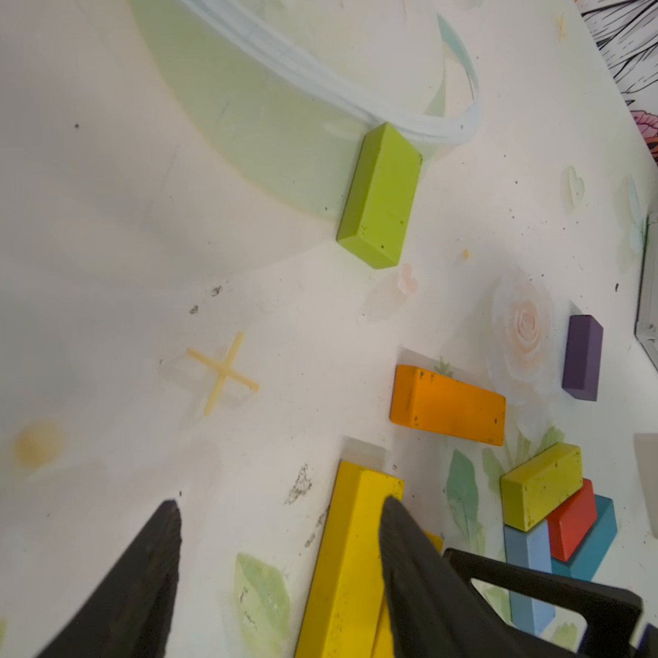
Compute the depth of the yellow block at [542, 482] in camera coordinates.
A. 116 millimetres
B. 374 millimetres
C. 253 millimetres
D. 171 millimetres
C
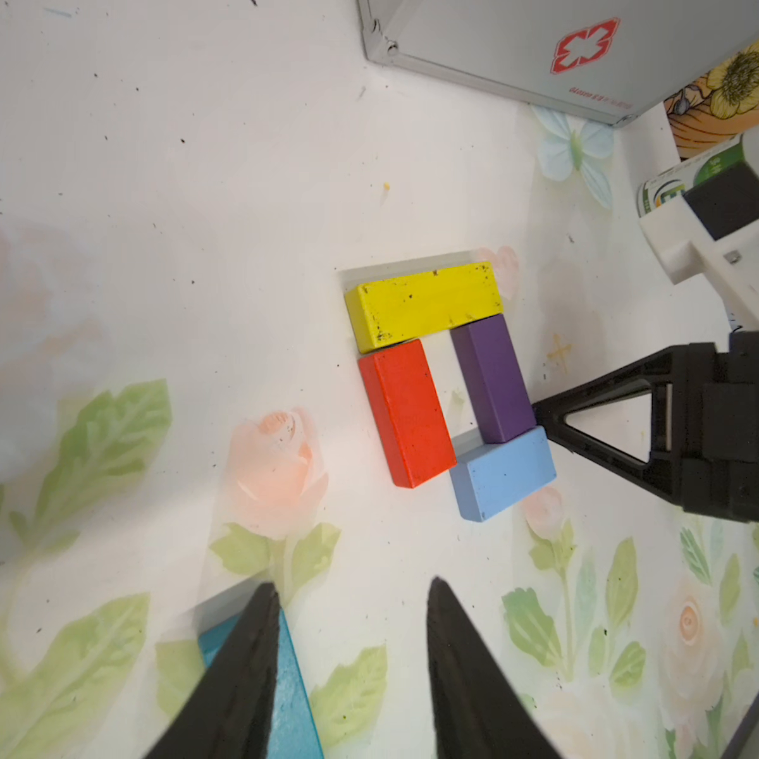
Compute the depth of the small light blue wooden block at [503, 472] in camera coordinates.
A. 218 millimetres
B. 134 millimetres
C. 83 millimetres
A
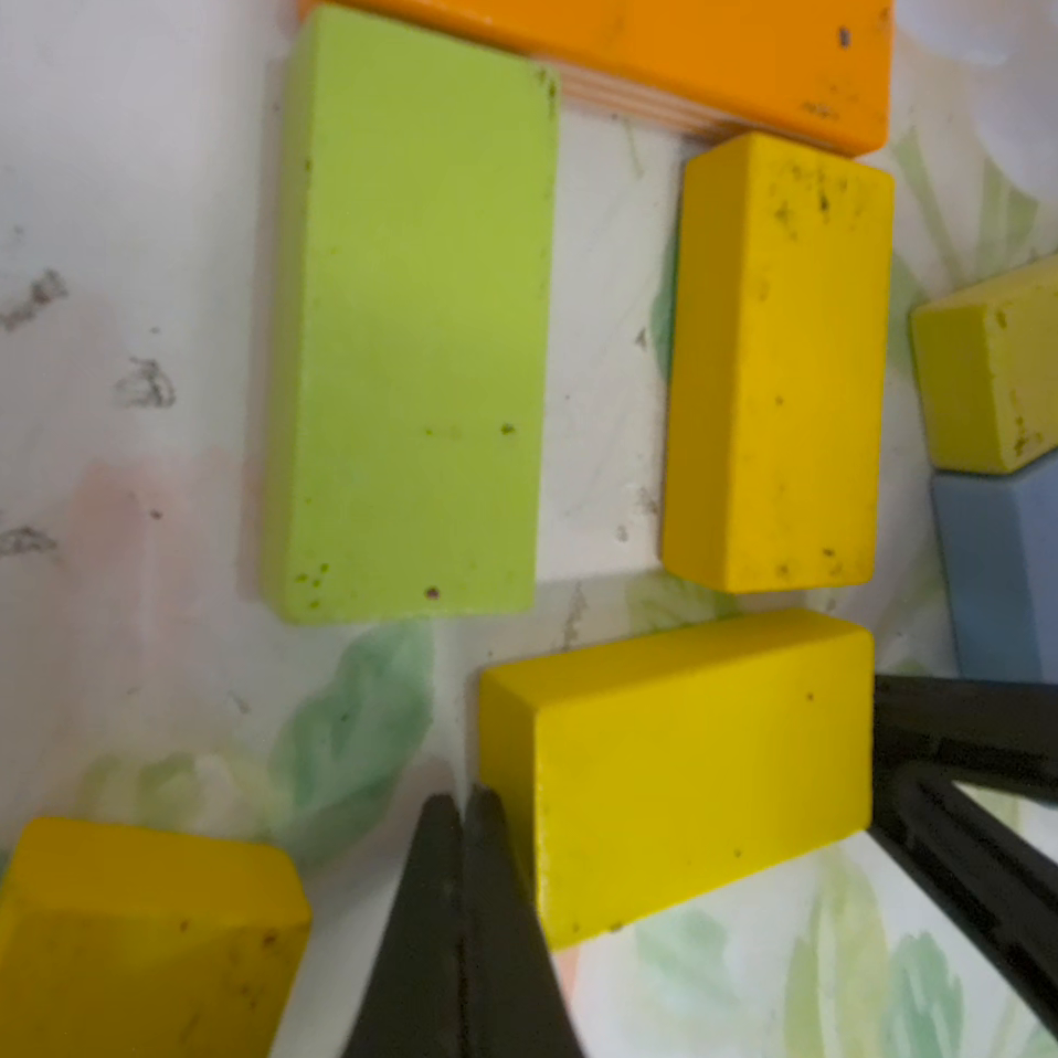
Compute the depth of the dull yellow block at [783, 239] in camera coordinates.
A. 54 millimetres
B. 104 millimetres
B
